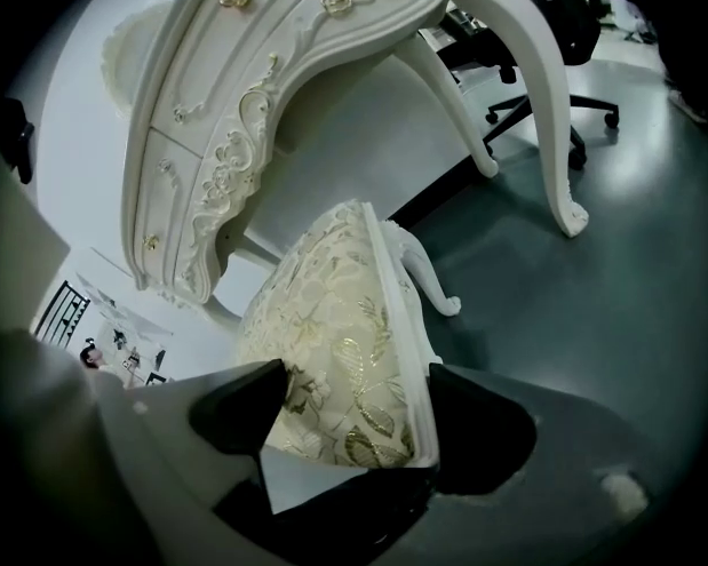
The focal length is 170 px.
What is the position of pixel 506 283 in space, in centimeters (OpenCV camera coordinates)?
(41.0, 0.0, 38.0)

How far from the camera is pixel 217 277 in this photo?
340 millimetres

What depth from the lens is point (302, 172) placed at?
55.1cm

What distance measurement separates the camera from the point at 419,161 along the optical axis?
0.544 m

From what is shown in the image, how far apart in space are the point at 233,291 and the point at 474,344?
122.6 centimetres

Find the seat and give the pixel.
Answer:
(342, 371)

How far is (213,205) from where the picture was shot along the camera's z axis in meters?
0.211

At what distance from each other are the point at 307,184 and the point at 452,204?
57.9cm

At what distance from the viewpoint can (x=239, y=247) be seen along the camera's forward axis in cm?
64.7

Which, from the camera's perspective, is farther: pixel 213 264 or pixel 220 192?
pixel 213 264

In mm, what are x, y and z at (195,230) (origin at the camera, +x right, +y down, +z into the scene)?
(-279, -93, 233)

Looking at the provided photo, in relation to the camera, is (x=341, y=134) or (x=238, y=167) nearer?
(x=238, y=167)

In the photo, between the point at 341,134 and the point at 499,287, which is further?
the point at 341,134

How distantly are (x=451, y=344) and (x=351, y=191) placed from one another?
62.5cm

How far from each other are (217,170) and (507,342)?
651 millimetres

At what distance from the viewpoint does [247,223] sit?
1.942 feet

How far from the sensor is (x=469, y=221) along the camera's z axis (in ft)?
1.756

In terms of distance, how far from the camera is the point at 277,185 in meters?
0.576
